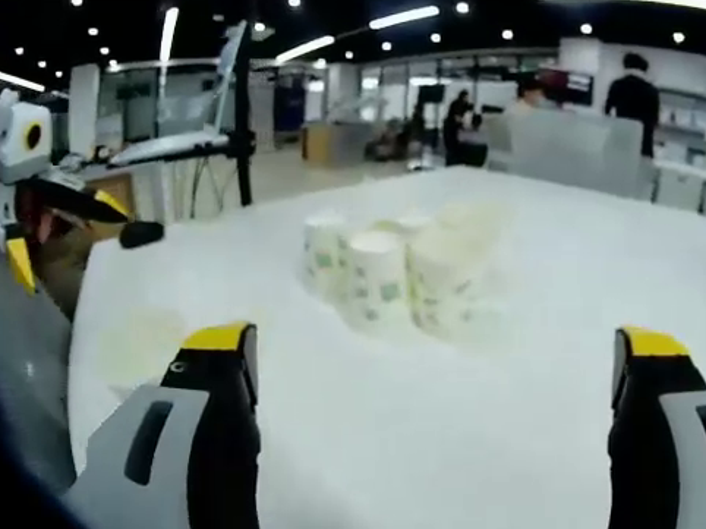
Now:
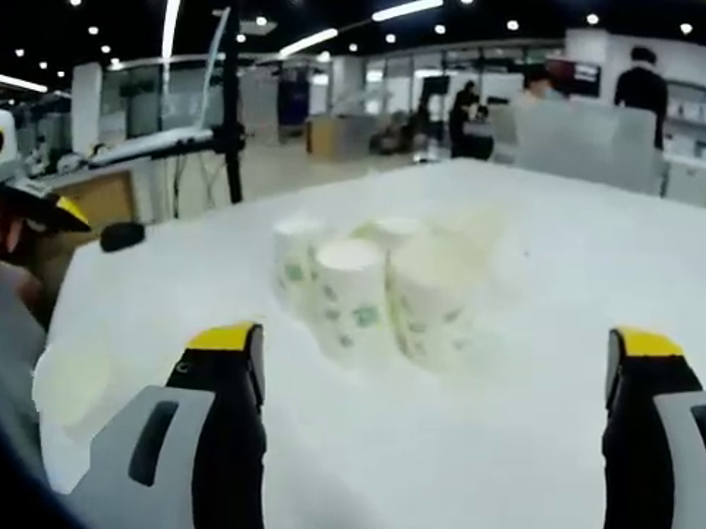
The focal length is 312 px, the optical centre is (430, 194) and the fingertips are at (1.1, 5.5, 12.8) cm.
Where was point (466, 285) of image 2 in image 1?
[471, 279]
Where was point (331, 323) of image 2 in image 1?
[360, 300]
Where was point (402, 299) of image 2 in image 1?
[420, 277]
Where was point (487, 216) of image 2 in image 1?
[486, 215]
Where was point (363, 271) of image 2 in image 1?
[390, 253]
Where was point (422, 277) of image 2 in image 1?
[437, 259]
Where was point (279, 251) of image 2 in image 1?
[309, 242]
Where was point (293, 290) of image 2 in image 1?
[321, 277]
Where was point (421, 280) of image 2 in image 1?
[436, 261]
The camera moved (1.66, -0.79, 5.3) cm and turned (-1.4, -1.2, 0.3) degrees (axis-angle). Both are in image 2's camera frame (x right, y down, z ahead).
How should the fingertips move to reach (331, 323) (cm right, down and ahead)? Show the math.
Match in image 1: (360, 300)
Lens distortion: too large to triangulate
Depth by eye ≈ 20.1 cm
Right of the camera ≈ -7.1 cm
Down from the camera ≈ 9.2 cm
From the fingertips = (right, down, depth) - fingertips = (-7.1, 9.2, 20.1) - (1.1, 5.5, 12.8) = (-8.2, 3.7, 7.3) cm
Between the fingers? no
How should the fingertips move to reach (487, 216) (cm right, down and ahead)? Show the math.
Match in image 1: (486, 215)
Lens distortion: too large to triangulate
Depth by eye ≈ 31.0 cm
Right of the camera = (x - centre x) × depth / focal length = (487 - 430) × 31.0 / 312 = 5.7 cm
Down from the camera = (y - centre y) × depth / focal length = (216 - 194) × 31.0 / 312 = 2.2 cm
From the fingertips = (right, down, depth) - fingertips = (5.7, 2.2, 31.0) - (1.1, 5.5, 12.8) = (4.6, -3.3, 18.2) cm
Between the fingers? no
